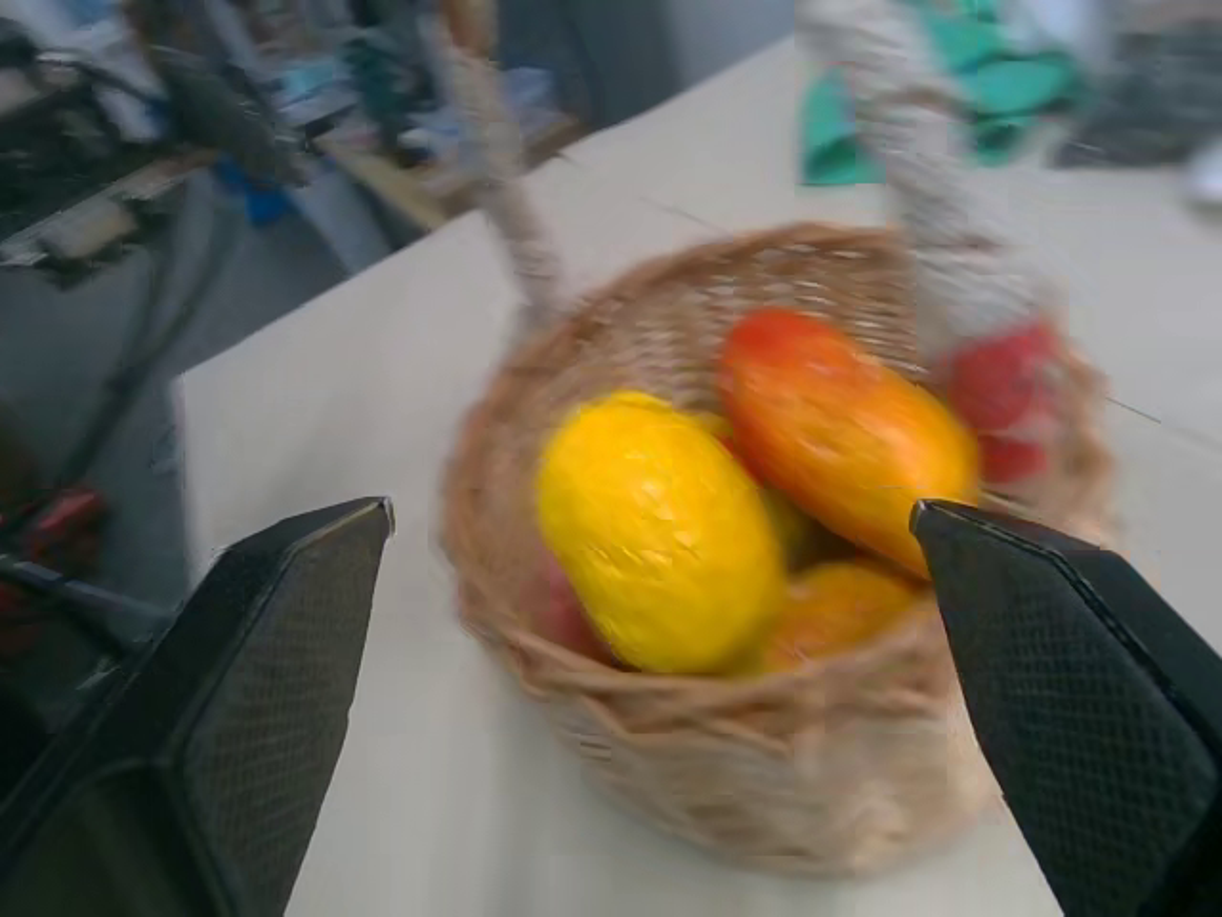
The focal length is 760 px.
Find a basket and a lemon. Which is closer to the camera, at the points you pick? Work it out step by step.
Basket: at (684, 744), depth ≈ 15.5 cm
Lemon: at (655, 526), depth ≈ 19.0 cm
Depths: 15.5 < 19.0
Closer to the camera: basket
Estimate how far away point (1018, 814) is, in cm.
7.7
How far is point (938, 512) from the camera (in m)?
0.098
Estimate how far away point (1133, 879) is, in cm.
6.1
